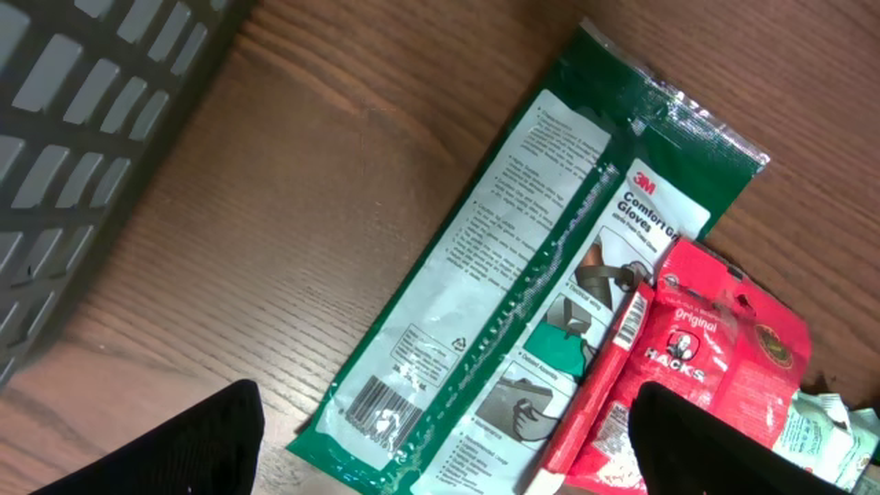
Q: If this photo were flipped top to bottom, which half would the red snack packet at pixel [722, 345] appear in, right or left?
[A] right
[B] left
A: A
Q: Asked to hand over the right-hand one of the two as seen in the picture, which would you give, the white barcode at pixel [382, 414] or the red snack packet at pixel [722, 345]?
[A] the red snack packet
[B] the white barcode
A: A
